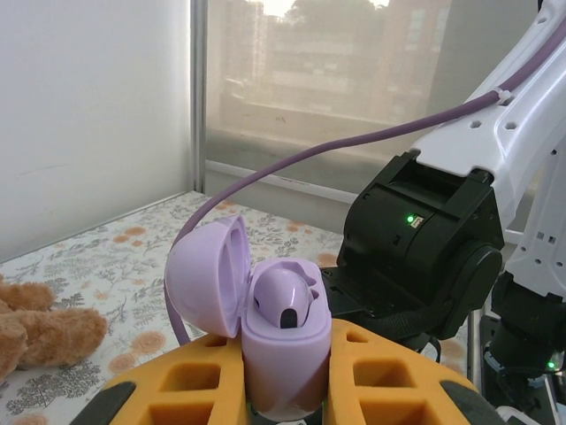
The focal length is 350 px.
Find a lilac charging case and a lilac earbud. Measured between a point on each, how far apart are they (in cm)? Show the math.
Lilac charging case: at (215, 291), depth ≈ 7.1 cm
Lilac earbud: at (281, 294), depth ≈ 7.3 cm
Gap across the image ≈ 1.4 cm
Depth gap = 7.3 − 7.1 = 0.2 cm
Total distance = √(gap across the image² + depth gap²) = √(1.4² + 0.2²) = 1.4 cm
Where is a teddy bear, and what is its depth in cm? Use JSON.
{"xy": [40, 336], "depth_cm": 36.9}
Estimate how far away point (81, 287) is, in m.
0.54
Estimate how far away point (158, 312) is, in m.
0.50
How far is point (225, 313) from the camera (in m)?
0.07
